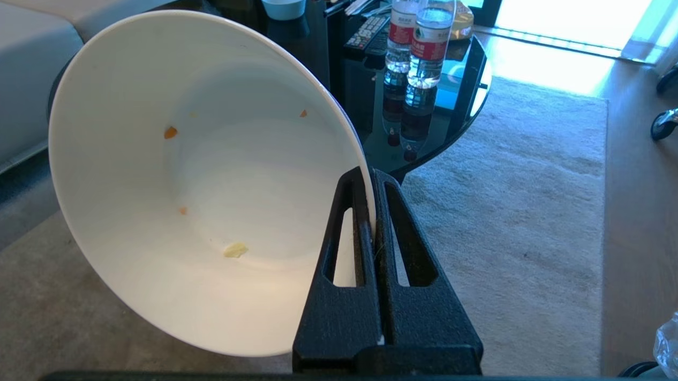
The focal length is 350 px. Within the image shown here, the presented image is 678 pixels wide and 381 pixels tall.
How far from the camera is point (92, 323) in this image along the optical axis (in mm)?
799

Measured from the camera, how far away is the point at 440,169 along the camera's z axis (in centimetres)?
114.6

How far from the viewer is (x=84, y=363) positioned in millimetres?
736

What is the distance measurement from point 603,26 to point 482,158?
1270mm

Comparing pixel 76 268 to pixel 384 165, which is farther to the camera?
pixel 76 268

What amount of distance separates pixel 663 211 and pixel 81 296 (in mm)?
1644

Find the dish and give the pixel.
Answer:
(210, 179)

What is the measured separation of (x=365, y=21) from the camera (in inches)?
35.34

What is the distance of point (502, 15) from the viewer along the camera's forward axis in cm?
192.8

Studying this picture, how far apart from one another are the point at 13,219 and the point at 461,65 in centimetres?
132.2

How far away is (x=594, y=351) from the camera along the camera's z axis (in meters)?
0.76

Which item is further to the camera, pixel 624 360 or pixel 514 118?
pixel 514 118

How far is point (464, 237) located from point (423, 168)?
29.0cm

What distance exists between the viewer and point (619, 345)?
772mm

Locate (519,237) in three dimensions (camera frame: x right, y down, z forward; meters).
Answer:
(0.510, 0.133, 0.972)

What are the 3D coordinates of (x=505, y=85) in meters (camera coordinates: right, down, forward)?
(0.721, -0.453, 1.487)

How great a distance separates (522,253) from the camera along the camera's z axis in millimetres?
944

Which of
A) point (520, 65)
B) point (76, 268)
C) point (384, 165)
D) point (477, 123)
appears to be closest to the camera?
point (384, 165)
